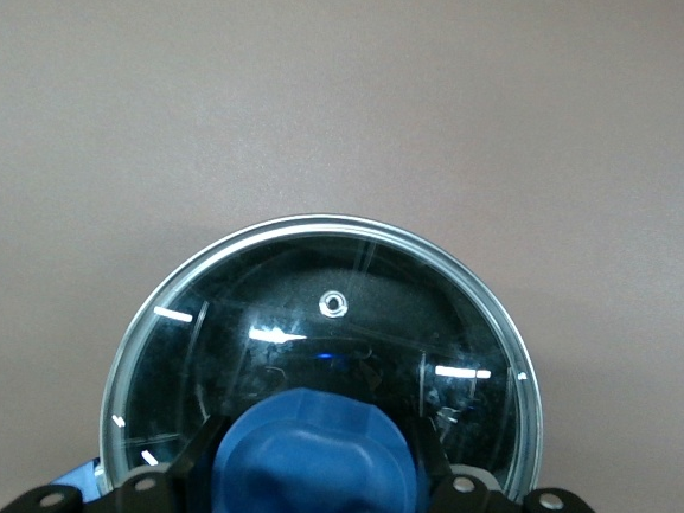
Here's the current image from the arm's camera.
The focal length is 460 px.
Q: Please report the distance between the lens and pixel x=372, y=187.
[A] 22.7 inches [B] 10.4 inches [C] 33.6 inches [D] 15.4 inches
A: B
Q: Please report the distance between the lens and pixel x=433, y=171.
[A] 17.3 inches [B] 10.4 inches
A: B
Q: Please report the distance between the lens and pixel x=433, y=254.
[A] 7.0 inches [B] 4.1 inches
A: A
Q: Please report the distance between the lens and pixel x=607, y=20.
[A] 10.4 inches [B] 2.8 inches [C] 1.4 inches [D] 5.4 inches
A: A
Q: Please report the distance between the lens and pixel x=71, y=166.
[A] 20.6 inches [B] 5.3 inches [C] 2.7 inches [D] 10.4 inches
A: D
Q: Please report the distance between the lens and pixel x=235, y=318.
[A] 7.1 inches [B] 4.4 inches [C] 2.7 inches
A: A
